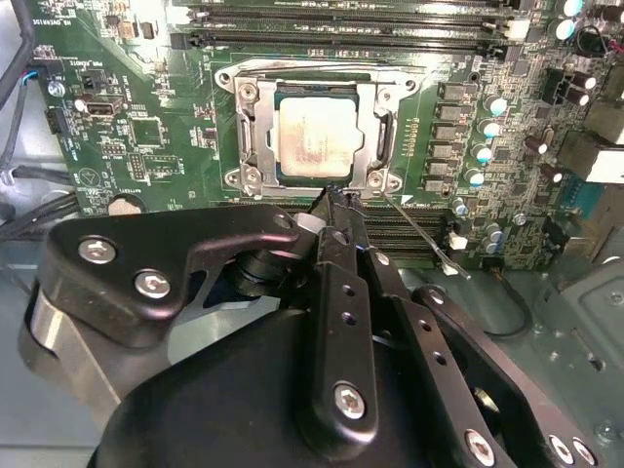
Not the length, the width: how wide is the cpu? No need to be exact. 0.04 m
